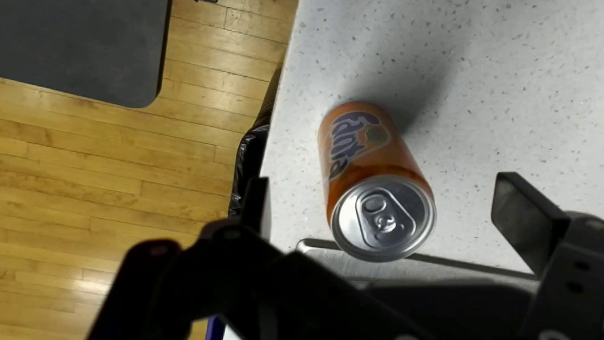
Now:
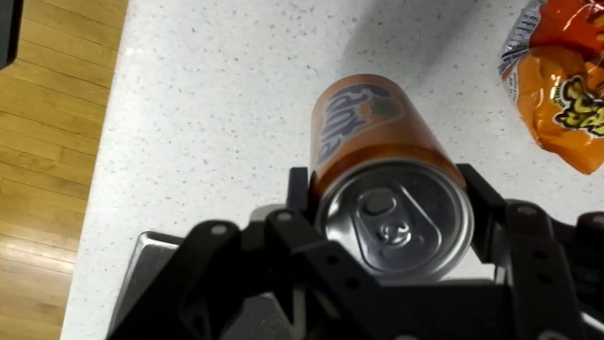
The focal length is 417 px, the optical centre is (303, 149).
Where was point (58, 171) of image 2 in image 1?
[139, 204]
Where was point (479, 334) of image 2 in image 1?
on the gripper
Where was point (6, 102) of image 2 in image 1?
[89, 145]
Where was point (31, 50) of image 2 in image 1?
hidden
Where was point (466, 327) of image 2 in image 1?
on the gripper
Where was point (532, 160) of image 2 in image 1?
out of view
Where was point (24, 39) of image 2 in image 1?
hidden
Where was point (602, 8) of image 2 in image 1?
out of view
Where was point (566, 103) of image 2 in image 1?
out of view
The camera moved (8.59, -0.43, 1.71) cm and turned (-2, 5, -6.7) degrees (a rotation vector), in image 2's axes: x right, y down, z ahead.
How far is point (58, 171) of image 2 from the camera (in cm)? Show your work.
Match in image 1: (139, 204)
Lens distortion: small
With the camera's turn undone = (139, 204) rotated by (2, -5, 6.7) degrees = (91, 169)
Disparity in x = 91 - 58 = 33 px
Pixels from centre = 91 - 303 = -212 px
Depth = (focal length * move right - pixels from centre * move ahead) / disparity = (417 * 8.59 - (-212) * 1.71) / 33 = (3582.03 - (-362.52)) / 33 = 3944.55 / 33 = 119.5 cm
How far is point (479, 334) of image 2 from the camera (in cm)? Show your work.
Match in image 1: it moves with the camera, so can't triangulate
Depth by eye ≈ 8.2 cm
